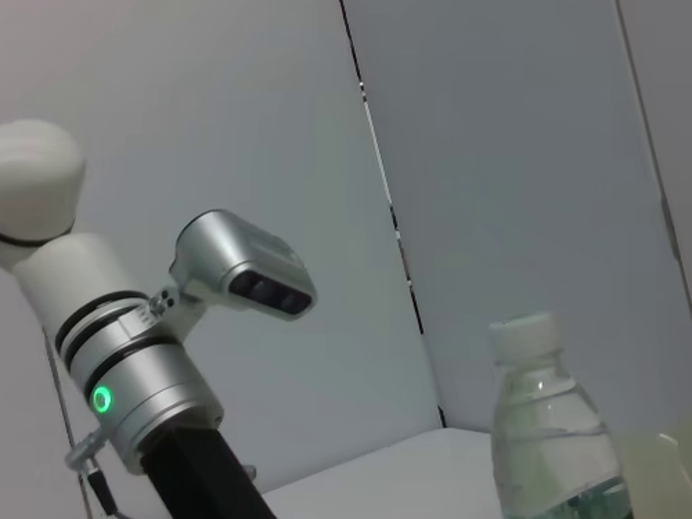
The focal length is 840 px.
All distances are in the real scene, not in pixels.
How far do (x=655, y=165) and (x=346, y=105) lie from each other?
1.422 feet

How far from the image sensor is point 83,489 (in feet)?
2.735

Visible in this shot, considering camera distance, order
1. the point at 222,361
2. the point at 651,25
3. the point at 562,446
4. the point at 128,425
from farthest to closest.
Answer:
the point at 222,361
the point at 651,25
the point at 128,425
the point at 562,446

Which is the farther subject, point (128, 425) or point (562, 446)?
point (128, 425)

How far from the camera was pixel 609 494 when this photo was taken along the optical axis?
1.259 feet

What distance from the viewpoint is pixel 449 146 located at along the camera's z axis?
2.809 feet

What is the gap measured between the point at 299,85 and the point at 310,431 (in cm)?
39.0

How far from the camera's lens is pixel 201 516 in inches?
17.12

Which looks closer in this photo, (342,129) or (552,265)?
(552,265)

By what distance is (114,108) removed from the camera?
870mm

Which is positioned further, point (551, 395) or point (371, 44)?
point (371, 44)

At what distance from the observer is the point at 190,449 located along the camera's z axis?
453 mm

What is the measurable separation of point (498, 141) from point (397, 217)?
22.4 cm

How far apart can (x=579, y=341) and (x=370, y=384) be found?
28.9cm

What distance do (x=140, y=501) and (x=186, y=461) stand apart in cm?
44.6

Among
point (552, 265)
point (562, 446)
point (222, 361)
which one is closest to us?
point (562, 446)

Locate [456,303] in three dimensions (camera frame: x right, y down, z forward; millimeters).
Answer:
(120, 48, 913)

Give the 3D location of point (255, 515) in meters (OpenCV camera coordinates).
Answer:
(-0.046, 0.131, 0.432)

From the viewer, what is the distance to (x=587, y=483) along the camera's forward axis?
0.380 meters

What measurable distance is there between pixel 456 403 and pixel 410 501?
0.758ft

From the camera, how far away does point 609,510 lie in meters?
0.382

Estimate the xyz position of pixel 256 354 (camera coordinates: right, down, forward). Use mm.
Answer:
(-97, 104, 913)

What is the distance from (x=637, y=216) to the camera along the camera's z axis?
2.145 feet
